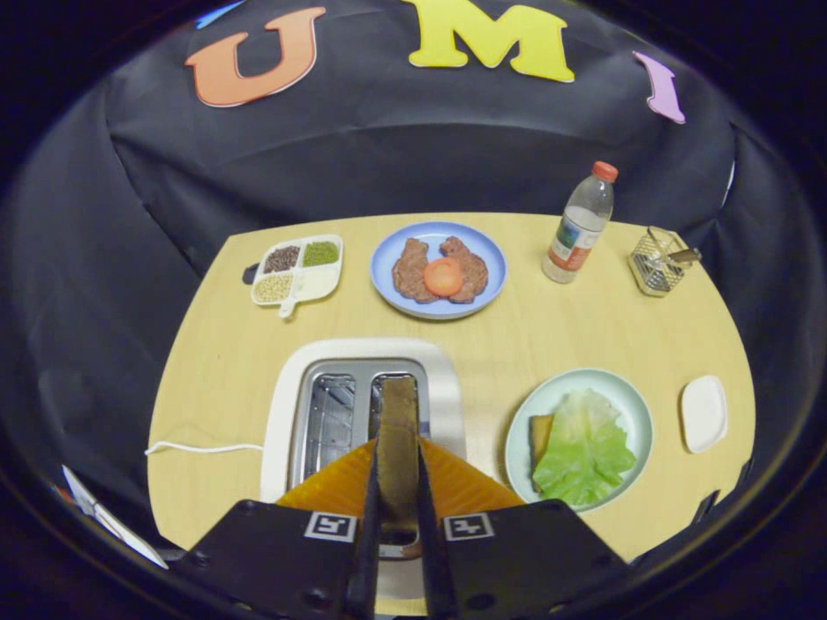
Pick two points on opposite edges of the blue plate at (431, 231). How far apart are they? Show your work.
True size: about 20.6 cm
Edge pixels: (371, 270), (506, 270)
Size in pixels = 506 - 371 = 135 px
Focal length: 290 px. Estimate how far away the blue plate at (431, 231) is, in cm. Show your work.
Depth = focal length * true size / size in pixels = 290 * 20.6 / 135 = 44.3 cm
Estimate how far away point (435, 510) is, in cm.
7.2
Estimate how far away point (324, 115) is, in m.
0.410
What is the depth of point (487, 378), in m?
0.328
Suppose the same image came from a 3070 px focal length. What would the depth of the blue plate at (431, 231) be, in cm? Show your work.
Depth = focal length * true size / size in pixels = 3070 * 20.6 / 135 = 468.5 cm
